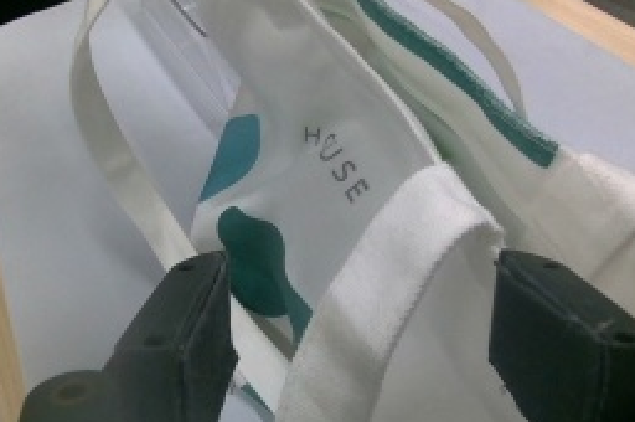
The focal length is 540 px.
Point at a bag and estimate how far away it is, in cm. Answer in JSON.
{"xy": [375, 157], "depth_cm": 20.3}
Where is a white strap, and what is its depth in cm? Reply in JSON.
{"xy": [261, 361], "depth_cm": 28.1}
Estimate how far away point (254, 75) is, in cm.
24.4
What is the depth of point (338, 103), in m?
0.21
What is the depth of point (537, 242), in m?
0.13
